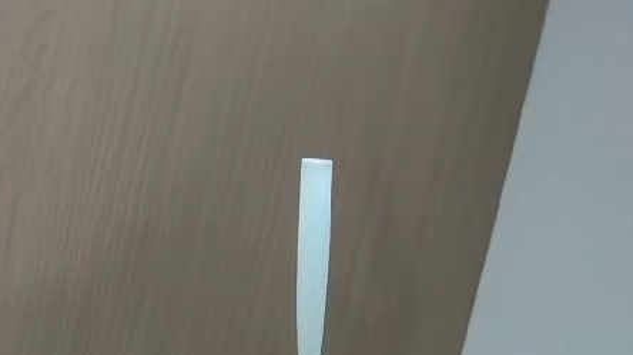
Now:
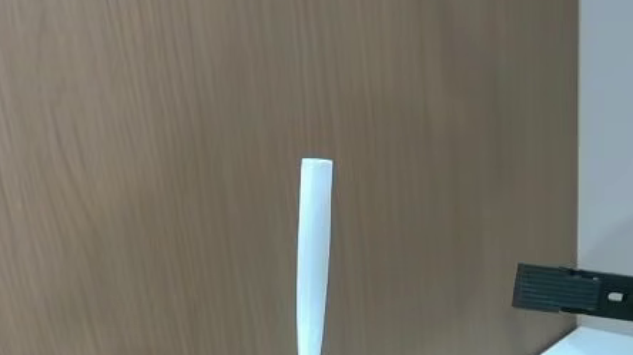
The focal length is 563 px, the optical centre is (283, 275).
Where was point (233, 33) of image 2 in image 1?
[203, 164]
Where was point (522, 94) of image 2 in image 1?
[428, 296]
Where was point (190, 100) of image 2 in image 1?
[140, 211]
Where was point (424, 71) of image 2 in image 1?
[355, 252]
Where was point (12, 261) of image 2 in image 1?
out of view
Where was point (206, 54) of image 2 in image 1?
[171, 175]
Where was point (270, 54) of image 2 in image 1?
[229, 194]
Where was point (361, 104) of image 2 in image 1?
[294, 264]
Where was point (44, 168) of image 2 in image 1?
out of view
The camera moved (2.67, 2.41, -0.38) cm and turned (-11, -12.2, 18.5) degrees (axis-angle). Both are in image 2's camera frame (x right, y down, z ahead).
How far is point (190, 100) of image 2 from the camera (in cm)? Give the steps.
Same point in image 1: (140, 211)
Lens distortion: small
With the camera's turn undone = (140, 211) rotated by (11, 12.2, -18.5) degrees = (228, 134)
Parallax in x = 228 − 190 = 38 px
Pixels from centre = 228 − 283 = -55 px
Depth = (focal length × move right − pixels from centre × move ahead) / parallax = (563 × 2.67 − (-55) × (-0.38)) / 38 = (1503.21 − 20.9) / 38 = 1482.31 / 38 = 39.0 cm
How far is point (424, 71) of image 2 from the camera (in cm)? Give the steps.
Same point in image 1: (355, 252)
Lens distortion: small
With the camera's turn undone = (355, 252) rotated by (11, 12.2, -18.5) degrees = (454, 95)
Parallax in x = 454 − 424 = 30 px
Pixels from centre = 454 − 283 = 171 px
Depth = (focal length × move right − pixels from centre × move ahead) / parallax = (563 × 2.67 − 171 × (-0.38)) / 30 = (1503.21 − (-64.98)) / 30 = 1568.19 / 30 = 52.3 cm
